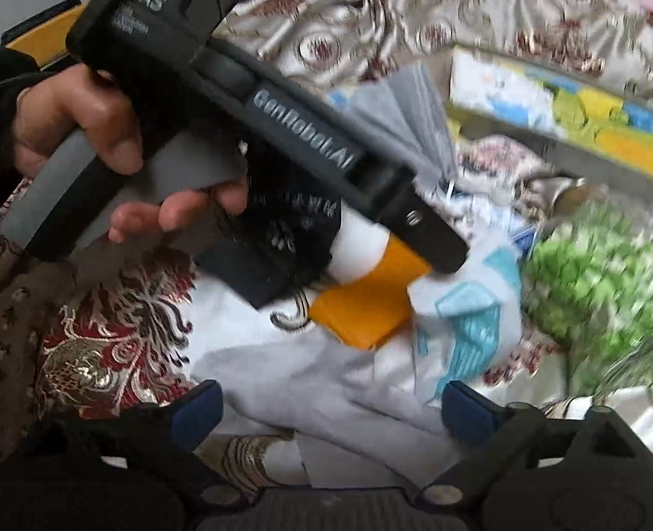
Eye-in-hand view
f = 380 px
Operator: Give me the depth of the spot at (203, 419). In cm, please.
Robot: 11.6 cm.
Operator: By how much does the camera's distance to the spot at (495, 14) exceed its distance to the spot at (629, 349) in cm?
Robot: 32.1 cm.
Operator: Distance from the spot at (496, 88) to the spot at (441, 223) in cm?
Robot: 28.8 cm.
